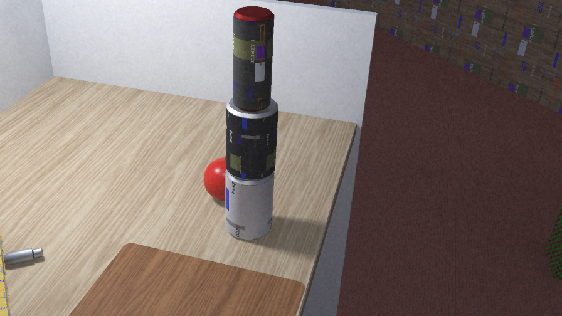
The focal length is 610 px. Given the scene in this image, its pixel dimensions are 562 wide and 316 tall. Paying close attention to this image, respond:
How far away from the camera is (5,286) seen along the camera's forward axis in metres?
0.835

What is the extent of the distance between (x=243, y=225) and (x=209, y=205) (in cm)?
11.2

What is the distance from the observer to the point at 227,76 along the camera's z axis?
4.308 feet

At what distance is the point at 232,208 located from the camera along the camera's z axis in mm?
923

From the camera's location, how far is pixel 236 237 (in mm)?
946

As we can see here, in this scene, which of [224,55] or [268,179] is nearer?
[268,179]

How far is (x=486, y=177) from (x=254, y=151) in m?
2.021

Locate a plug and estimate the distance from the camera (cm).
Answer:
[22,256], 87.0 cm

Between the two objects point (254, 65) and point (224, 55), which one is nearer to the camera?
point (254, 65)

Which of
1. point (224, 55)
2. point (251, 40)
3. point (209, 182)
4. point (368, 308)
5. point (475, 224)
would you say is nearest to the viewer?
point (251, 40)

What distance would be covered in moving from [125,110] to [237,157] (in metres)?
0.512

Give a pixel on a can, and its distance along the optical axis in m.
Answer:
(251, 142), 0.852 m

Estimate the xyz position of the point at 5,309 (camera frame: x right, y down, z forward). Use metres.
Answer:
(-0.344, 0.189, 0.759)

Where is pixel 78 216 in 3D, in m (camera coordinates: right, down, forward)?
(-0.325, 0.094, 0.978)

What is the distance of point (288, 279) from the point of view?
0.874 m

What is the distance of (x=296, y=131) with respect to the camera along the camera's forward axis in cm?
124.9

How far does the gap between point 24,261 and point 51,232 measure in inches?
2.99

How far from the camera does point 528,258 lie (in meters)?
2.204

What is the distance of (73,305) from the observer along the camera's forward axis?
81.5cm
